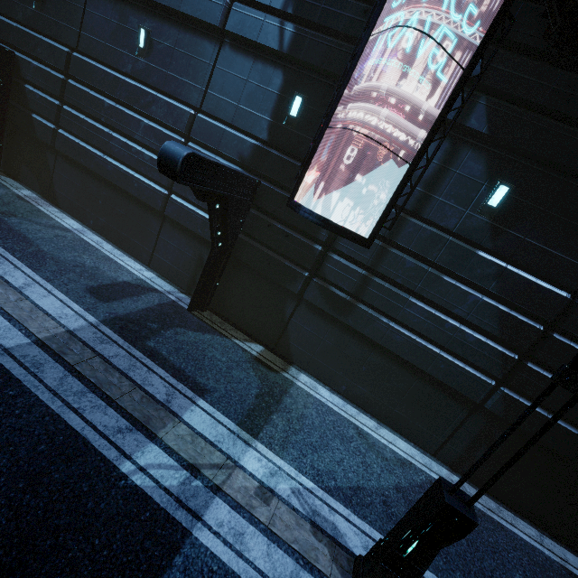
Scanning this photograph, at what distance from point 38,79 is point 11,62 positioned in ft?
5.05

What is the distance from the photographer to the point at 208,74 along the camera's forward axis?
9.33 meters

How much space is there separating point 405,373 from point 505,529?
14.8 ft

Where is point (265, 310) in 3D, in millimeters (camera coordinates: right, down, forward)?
(-833, 738, 10055)

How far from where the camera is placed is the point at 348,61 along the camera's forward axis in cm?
769

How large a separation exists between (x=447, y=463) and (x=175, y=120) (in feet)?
46.2

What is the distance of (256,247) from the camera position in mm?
9547

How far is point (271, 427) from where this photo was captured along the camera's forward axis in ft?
23.2

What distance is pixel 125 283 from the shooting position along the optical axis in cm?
979

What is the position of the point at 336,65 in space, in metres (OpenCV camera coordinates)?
(1.29, -6.08, 7.86)

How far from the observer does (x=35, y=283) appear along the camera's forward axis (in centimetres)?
781

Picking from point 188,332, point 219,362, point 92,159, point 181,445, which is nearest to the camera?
point 181,445

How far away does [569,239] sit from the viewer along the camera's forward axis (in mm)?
6992

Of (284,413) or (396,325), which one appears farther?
(396,325)

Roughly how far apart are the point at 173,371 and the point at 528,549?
33.2 feet

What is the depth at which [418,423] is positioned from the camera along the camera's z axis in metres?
8.93

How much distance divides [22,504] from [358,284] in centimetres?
801

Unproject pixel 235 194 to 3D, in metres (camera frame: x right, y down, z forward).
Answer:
(-1.54, -2.70, 8.27)

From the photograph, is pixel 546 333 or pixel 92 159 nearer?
pixel 546 333

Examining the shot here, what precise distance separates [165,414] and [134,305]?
416 centimetres

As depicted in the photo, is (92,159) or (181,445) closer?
(181,445)

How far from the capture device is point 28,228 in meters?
10.1

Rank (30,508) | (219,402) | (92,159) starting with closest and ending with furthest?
(30,508), (219,402), (92,159)
